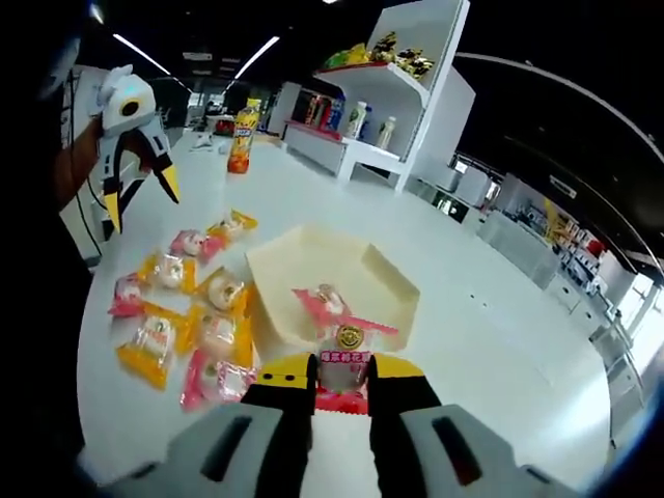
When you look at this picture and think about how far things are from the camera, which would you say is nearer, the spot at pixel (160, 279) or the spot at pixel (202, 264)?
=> the spot at pixel (160, 279)
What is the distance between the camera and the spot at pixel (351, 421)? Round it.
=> 14 cm
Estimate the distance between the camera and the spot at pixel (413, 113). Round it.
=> 84 cm
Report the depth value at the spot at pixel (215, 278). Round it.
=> 19 cm
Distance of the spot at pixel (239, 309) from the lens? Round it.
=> 18 cm
